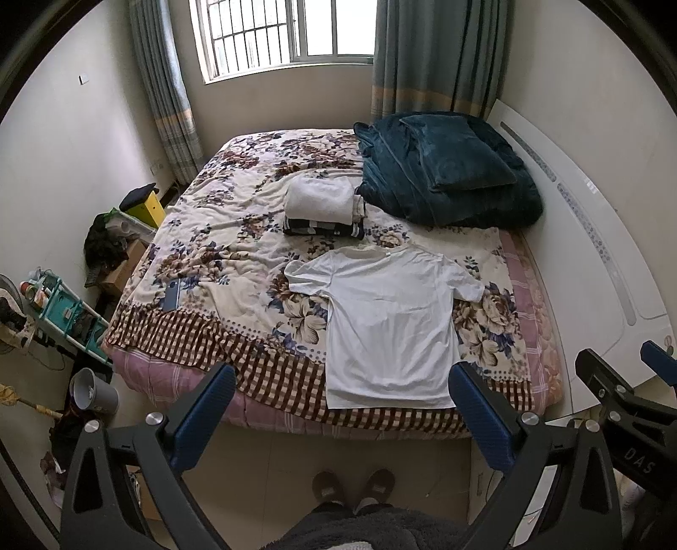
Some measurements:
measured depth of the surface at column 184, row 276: 37.4 inches.
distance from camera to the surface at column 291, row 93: 65.2 inches.
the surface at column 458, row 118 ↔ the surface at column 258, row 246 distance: 53.2 inches.
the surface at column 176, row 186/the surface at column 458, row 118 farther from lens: The surface at column 176, row 186.
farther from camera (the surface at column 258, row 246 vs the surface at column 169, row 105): The surface at column 169, row 105.
